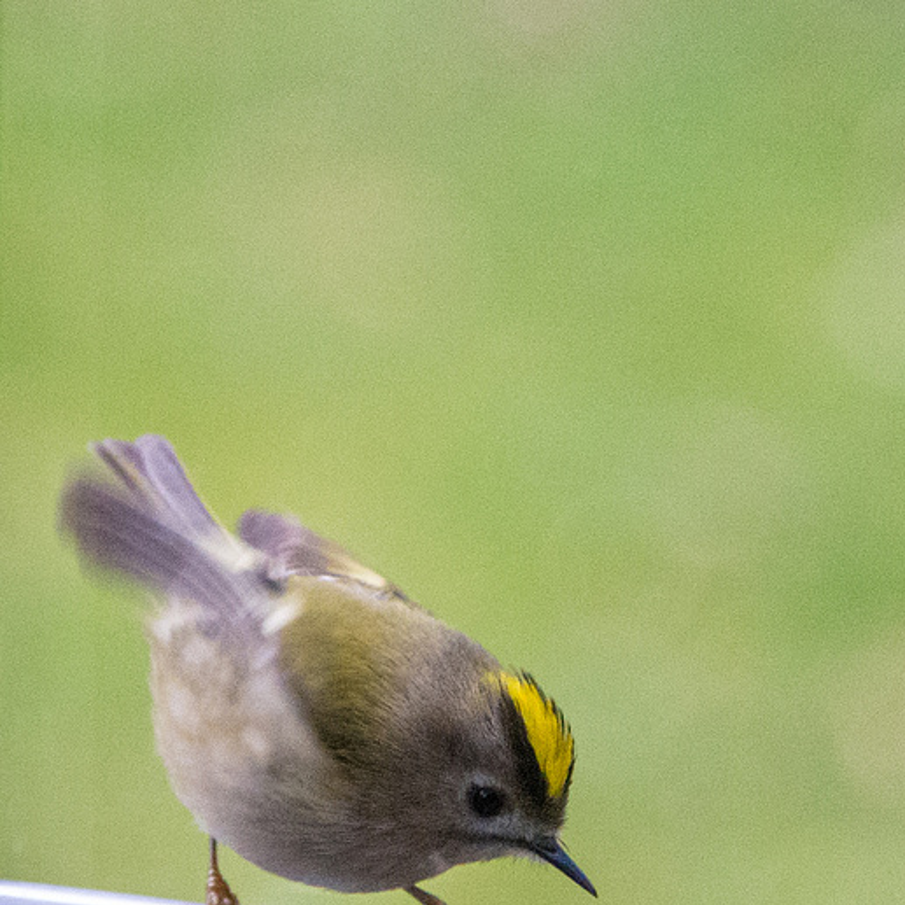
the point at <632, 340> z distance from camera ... 42 centimeters.
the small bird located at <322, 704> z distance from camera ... 29 centimeters.
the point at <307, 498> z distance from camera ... 36 centimeters.
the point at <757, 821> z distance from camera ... 39 centimeters.
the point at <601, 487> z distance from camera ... 42 centimeters.
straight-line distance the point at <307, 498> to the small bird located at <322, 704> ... 8 centimeters.
